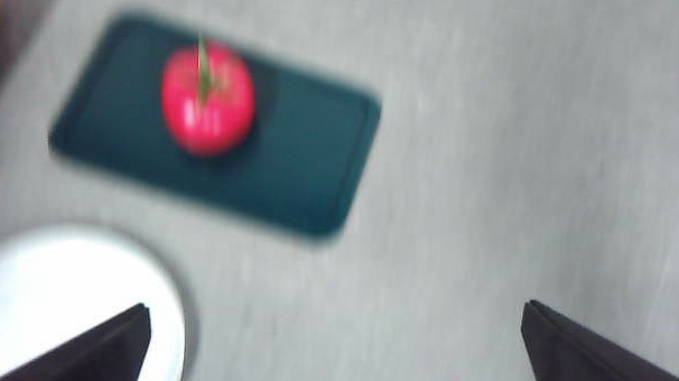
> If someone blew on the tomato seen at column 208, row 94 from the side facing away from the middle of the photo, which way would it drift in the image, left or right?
Right
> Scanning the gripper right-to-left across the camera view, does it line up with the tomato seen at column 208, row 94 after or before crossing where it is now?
After
